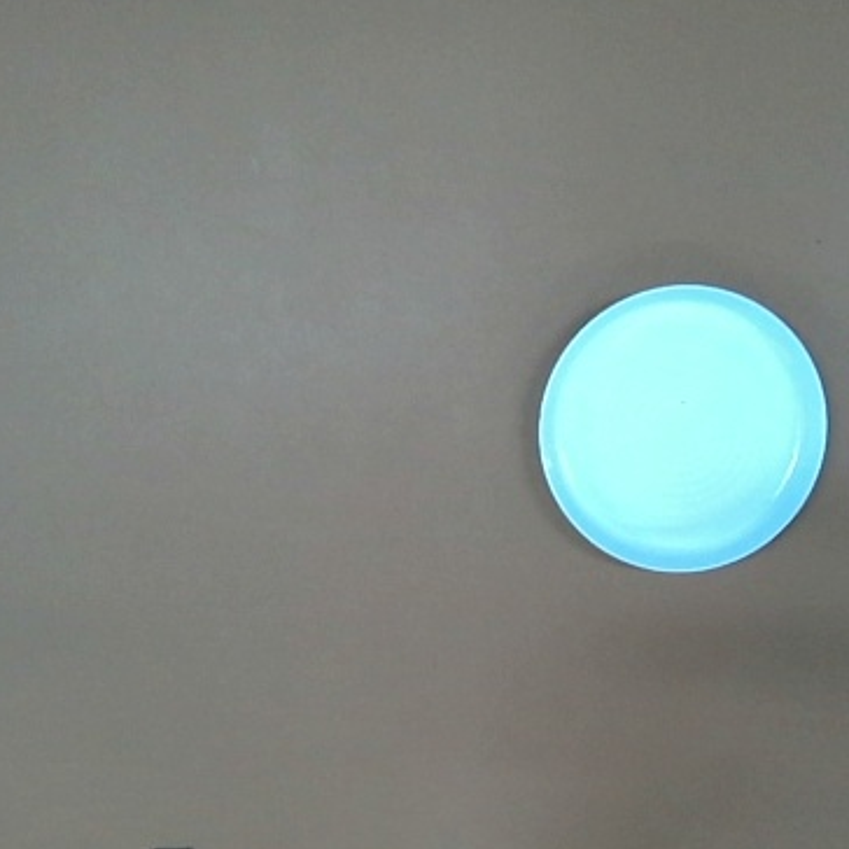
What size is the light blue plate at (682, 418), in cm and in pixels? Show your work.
Physical size ≈ 18.5 cm
Edges: (539, 427), (826, 427)
Size in pixels = 826 − 539 = 287 px
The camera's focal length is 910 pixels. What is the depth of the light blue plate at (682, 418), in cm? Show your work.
Distance from the camera = focal length × physical size ÷ size in pixels = 910 × 18.5 ÷ 287 = 58.7 cm
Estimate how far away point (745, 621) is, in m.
0.625
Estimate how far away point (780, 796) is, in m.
0.649
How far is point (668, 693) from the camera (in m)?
0.638
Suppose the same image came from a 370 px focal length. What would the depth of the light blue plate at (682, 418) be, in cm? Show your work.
Distance from the camera = focal length × physical size ÷ size in pixels = 370 × 18.5 ÷ 287 = 23.9 cm
